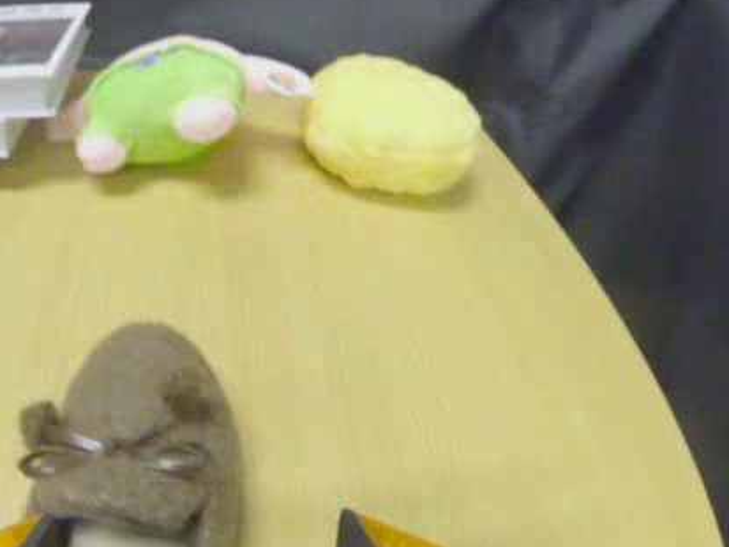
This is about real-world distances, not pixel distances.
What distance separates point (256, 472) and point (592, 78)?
31.23 inches

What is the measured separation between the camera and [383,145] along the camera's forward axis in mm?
476

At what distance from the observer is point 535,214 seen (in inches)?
21.42

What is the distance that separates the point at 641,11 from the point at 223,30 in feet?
2.073

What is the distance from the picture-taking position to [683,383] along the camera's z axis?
76.9cm

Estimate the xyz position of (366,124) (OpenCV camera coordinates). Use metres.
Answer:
(0.006, -0.143, 0.476)

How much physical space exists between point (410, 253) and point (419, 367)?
0.123m

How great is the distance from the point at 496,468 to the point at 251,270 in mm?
220

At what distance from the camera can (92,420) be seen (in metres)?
0.201

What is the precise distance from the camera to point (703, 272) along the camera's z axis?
29.27 inches

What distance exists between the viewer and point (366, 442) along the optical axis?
311 millimetres

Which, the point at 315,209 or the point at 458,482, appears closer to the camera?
the point at 458,482

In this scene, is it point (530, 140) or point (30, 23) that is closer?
point (30, 23)

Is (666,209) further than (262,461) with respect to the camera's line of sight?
Yes

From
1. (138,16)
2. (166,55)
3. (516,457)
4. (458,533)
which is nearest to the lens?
(458,533)

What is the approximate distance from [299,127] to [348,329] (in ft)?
0.951

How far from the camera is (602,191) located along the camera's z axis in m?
0.920

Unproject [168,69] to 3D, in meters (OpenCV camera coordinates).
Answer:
(-0.144, -0.187, 0.411)

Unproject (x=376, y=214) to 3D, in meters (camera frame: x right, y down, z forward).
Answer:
(0.012, -0.056, 0.483)

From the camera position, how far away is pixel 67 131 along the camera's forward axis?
1.482ft

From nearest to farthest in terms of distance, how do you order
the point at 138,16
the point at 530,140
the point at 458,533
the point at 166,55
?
the point at 458,533, the point at 166,55, the point at 138,16, the point at 530,140

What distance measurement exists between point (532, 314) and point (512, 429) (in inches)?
4.60

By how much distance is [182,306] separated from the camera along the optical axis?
13.94 inches
